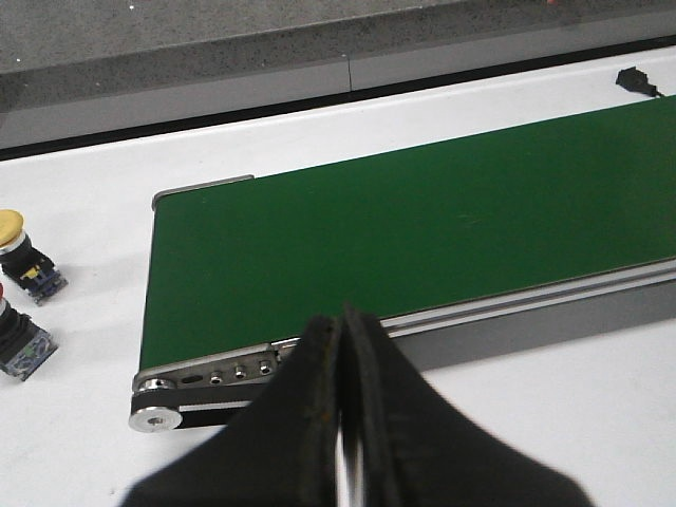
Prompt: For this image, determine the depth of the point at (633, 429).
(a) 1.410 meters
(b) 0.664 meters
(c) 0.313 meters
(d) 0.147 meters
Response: (c)

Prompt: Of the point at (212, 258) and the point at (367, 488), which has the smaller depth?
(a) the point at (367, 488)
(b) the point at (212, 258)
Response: (a)

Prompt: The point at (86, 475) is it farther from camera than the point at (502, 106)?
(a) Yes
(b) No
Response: (b)

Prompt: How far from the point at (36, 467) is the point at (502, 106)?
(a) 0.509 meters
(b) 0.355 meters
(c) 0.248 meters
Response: (a)

